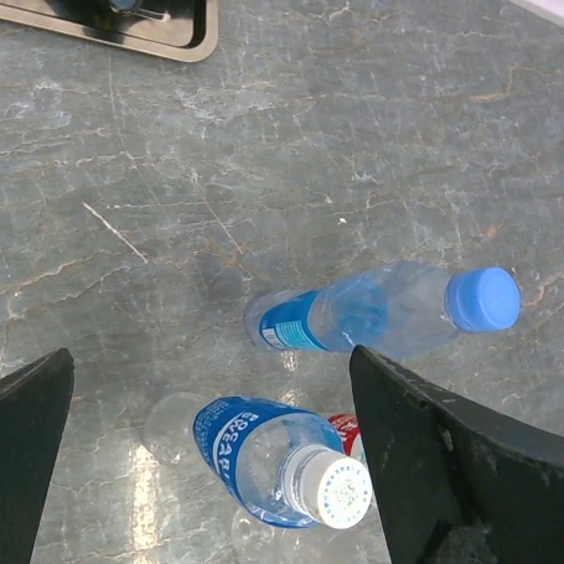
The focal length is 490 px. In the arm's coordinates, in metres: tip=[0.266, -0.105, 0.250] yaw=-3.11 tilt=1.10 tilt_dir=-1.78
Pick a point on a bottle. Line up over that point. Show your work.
Bottle: at (402, 309)
Going straight down, the gripper lands at: (78, 371)
Offset right in the image ≈ 0.149 m
Offset up in the image ≈ 0.032 m
Image right, in the arm's axes = (cos(yaw), sin(yaw)) = (cos(-3.11), sin(-3.11)) = (-1.000, -0.032)
Image up, in the arm's axes = (-sin(yaw), cos(yaw)) = (0.032, -1.000)
Move = offset right × image right + offset up × image up = 0.149 × (-1.000, -0.032) + 0.032 × (0.032, -1.000) = (-0.148, -0.037) m
Target = tip + move = (0.266, -0.105) + (-0.148, -0.037) = (0.118, -0.142) m
Length of the move = √((-0.148)² + (-0.037)²) = 0.153 m
Lined up before the move (within 0.02 m)? 0.153 ≥ 0.02, so no
